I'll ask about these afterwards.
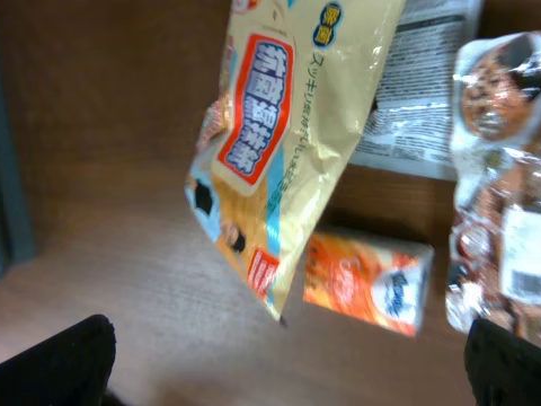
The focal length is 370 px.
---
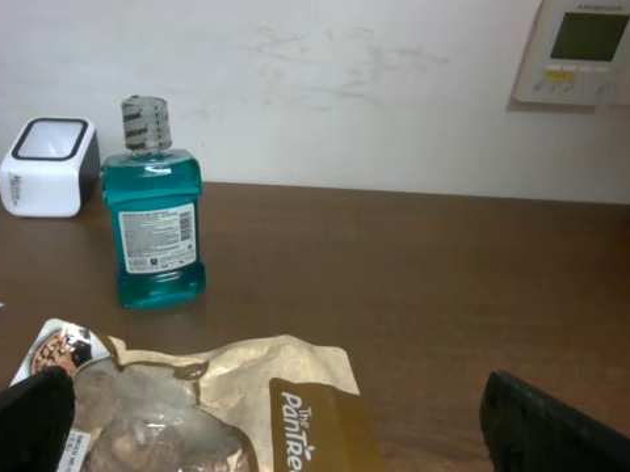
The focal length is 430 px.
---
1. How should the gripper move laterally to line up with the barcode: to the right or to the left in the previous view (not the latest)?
right
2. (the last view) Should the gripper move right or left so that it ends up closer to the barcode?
left
